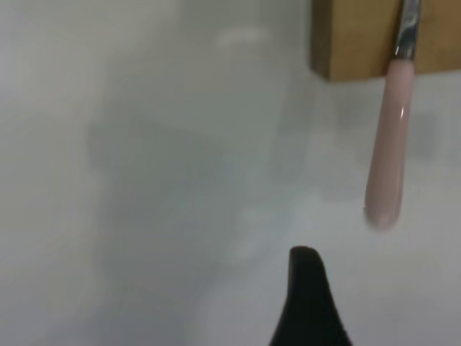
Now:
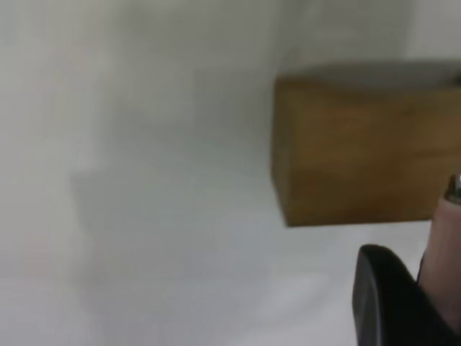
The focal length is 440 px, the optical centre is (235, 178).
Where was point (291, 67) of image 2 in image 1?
out of view
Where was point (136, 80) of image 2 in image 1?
[216, 11]
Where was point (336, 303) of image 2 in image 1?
[360, 190]
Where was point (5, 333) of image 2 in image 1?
[111, 222]
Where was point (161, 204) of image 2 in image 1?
[230, 108]
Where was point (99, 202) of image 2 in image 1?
[186, 108]
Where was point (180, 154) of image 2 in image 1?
[244, 68]
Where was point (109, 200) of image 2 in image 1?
[193, 106]
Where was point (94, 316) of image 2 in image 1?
[178, 205]
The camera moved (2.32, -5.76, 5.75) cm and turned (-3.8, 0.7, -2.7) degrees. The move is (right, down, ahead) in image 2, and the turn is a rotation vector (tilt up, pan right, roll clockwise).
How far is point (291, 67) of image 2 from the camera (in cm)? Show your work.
Match in image 1: out of view, so can't triangulate
Depth by eye ≈ 13.3 cm
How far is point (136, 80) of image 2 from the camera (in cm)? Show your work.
Match in image 1: (216, 11)
Lens distortion: small
With the camera's turn undone = (216, 11) rotated by (3.8, -0.7, 2.7) degrees = (219, -24)
Parallax in y = -24 - 80 = -104 px
Pixels from centre = -24 - 178 = -202 px
Depth = (focal length * move down - pixels from centre * move ahead) / parallax = (440 * (-5.76) - (-202) * 5.75) / (-104) = (-2534.4 - (-1161.5)) / (-104) = -1372.9 / (-104) = 13.2 cm
